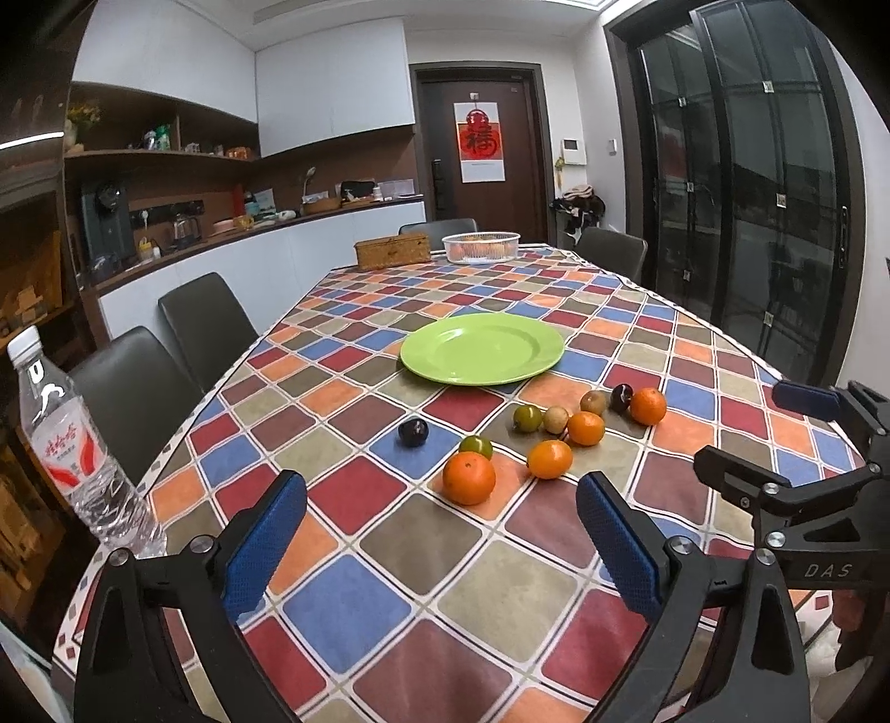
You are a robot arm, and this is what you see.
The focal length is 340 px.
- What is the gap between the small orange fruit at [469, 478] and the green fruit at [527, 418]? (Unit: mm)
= 67
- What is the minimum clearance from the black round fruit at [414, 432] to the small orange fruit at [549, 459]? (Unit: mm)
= 95
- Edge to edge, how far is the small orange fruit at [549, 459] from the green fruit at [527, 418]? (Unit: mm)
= 42
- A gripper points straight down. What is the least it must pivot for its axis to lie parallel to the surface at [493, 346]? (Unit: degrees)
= 88
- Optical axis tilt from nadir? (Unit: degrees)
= 63
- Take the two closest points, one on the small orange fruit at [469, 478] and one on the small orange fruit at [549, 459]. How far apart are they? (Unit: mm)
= 31
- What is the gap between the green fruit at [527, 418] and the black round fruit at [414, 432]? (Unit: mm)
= 81
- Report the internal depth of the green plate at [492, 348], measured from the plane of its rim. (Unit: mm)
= 15
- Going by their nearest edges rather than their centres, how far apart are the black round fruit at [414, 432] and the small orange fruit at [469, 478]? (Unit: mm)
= 60
